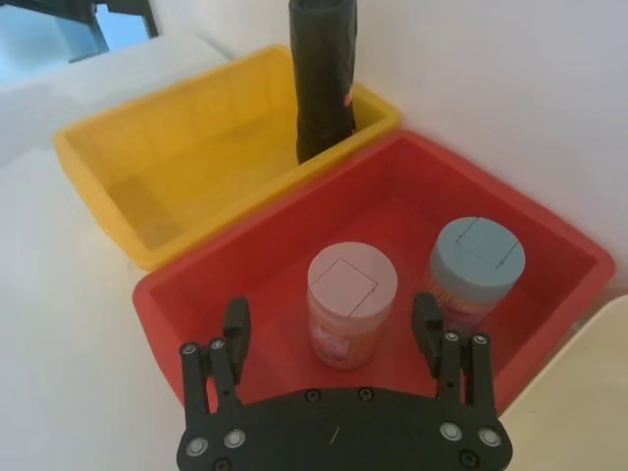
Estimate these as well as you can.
I'd like to know the distance between pixel x=181, y=278 and pixel x=573, y=104.
A. 41.6 centimetres B. 25.5 centimetres
B
If you measured from the camera, would pixel x=514, y=122 or pixel x=23, y=37 be closer?
A. pixel x=23, y=37 B. pixel x=514, y=122
B
In this image, is pixel x=322, y=378 over 40 centimetres away from the camera?
A. Yes B. No
B
How far apart are pixel x=322, y=378 and pixel x=148, y=371 in real space, point to point?
A. 11.9 centimetres B. 7.3 centimetres
A
